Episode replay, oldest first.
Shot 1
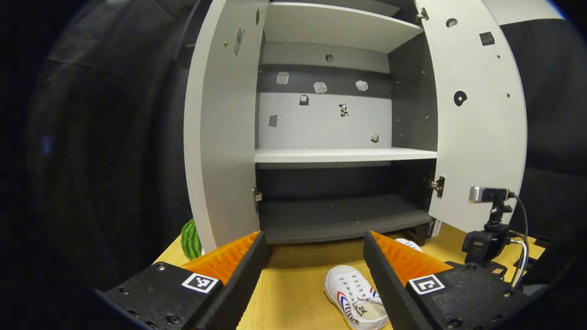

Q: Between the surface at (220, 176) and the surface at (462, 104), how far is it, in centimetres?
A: approx. 48.7 cm
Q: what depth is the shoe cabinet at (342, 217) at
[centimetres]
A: approx. 48.3 cm
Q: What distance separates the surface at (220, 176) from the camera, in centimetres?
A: approx. 17.3 cm
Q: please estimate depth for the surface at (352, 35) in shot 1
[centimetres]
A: approx. 49.8 cm
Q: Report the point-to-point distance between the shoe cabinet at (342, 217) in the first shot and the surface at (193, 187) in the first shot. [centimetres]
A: approx. 42.3 cm
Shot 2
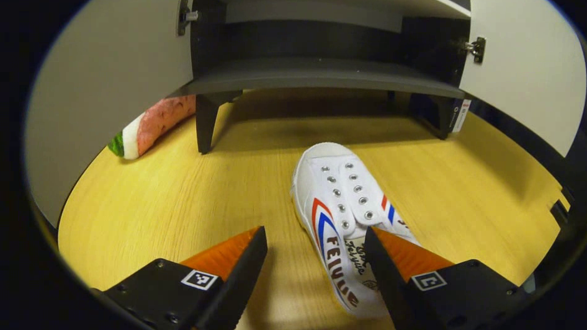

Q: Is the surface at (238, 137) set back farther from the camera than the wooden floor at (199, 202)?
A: yes
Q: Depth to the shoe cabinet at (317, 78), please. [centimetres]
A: approx. 21.9 cm
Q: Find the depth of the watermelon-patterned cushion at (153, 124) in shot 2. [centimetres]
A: approx. 29.1 cm
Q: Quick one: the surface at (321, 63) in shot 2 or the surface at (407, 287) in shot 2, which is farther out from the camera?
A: the surface at (321, 63) in shot 2
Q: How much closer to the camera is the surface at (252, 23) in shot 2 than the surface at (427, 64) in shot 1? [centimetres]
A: 5.7 cm
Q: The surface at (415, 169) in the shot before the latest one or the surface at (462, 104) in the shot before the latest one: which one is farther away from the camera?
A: the surface at (415, 169) in the shot before the latest one
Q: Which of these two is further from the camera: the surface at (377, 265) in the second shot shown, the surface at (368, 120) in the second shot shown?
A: the surface at (368, 120) in the second shot shown
